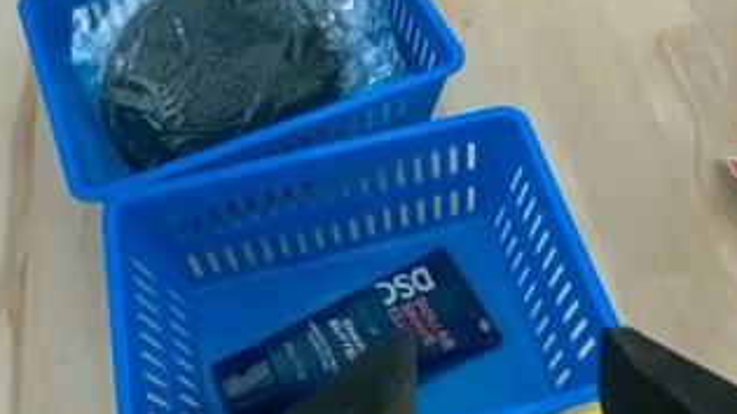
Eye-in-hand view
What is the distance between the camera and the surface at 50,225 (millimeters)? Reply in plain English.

The surface at 50,225 sits 331 millimeters from the camera.

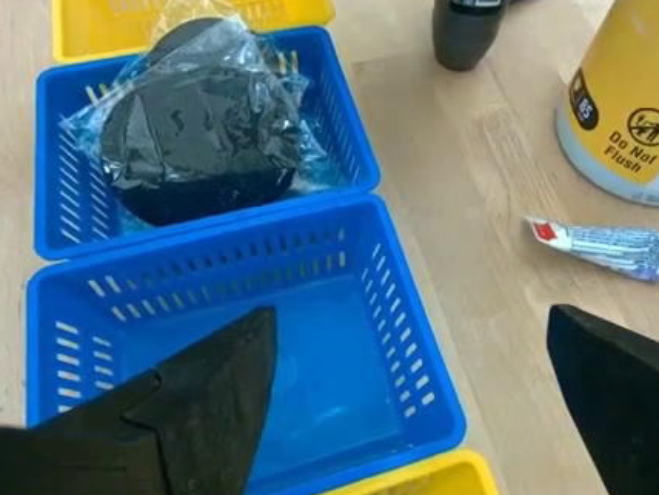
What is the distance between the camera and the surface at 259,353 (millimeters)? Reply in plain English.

The surface at 259,353 sits 93 millimeters from the camera.

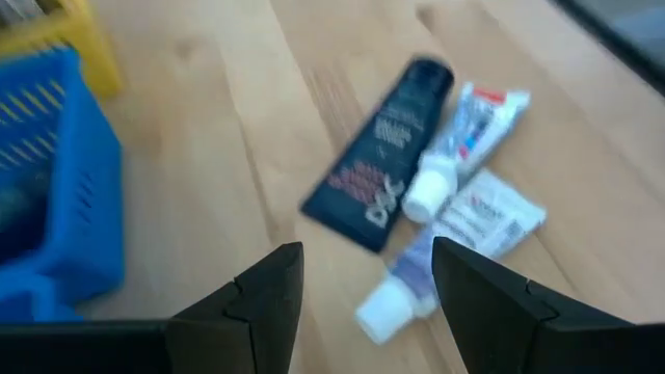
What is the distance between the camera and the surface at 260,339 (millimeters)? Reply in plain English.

The surface at 260,339 sits 64 millimeters from the camera.

